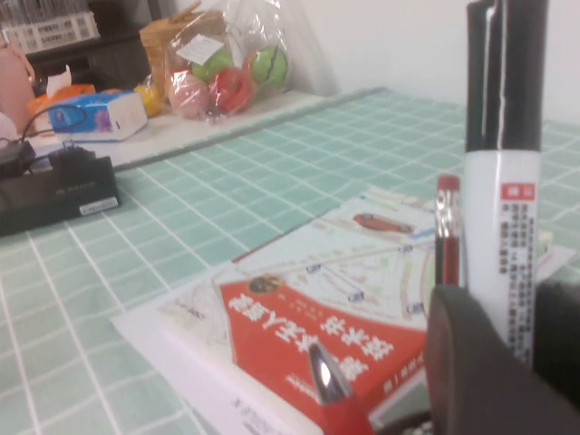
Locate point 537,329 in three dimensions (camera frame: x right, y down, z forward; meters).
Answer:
(0.049, 0.020, 0.106)

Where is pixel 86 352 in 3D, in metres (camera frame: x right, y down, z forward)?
(-0.147, 0.096, 0.412)

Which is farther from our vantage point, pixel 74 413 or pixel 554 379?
pixel 74 413

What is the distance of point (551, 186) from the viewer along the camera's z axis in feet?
1.775

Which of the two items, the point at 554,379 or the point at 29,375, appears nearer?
the point at 554,379

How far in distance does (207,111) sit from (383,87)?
0.334 metres

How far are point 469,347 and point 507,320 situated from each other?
2.8 centimetres

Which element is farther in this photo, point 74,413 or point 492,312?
point 74,413

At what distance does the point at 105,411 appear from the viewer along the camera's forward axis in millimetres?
349

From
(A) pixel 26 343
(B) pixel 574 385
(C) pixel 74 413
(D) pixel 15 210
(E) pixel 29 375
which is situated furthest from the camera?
(D) pixel 15 210

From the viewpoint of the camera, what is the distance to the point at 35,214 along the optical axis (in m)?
0.651

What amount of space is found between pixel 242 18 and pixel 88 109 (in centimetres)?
37.5

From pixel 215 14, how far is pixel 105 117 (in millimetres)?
318

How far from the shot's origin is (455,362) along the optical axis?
0.261 feet

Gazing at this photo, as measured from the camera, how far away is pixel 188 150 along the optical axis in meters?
0.862

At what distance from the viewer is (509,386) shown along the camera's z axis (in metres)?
0.072

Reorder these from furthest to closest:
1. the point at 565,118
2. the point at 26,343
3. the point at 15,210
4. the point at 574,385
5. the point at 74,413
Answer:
the point at 565,118 → the point at 15,210 → the point at 26,343 → the point at 74,413 → the point at 574,385

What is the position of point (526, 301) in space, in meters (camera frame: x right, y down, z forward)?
(0.048, 0.015, 0.108)

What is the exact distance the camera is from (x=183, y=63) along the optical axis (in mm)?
1076

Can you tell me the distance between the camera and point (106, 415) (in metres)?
0.346

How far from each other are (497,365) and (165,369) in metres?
0.326

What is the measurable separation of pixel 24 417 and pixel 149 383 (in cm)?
8.2

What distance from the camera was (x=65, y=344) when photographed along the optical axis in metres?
0.426
